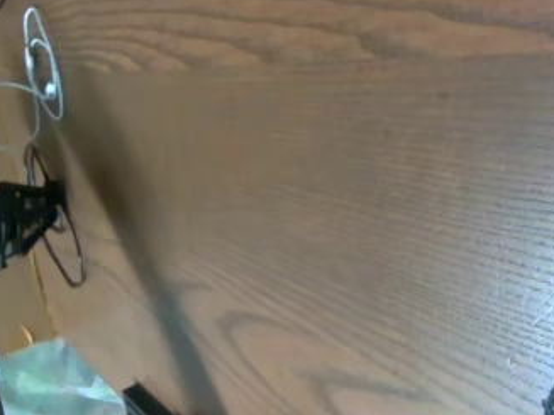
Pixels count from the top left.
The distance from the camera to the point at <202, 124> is 406 mm.
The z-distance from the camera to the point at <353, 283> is 324 mm.
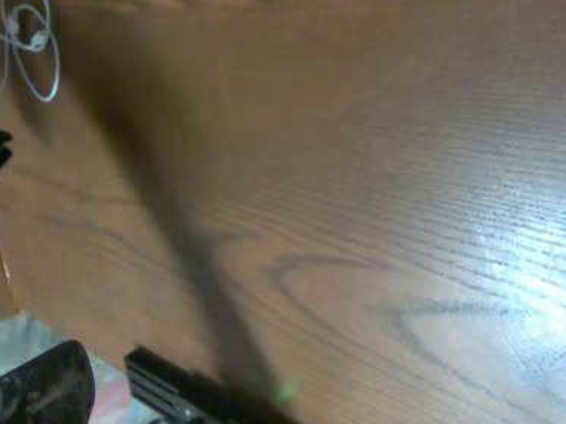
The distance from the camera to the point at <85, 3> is 472 mm.
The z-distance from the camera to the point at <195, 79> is 406 mm.
